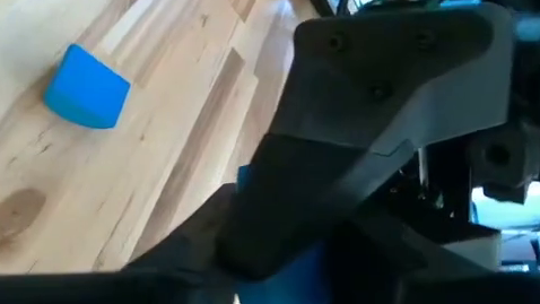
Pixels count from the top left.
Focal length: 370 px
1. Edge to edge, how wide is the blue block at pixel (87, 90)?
3.7 centimetres
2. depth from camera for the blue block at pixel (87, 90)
18.8 centimetres
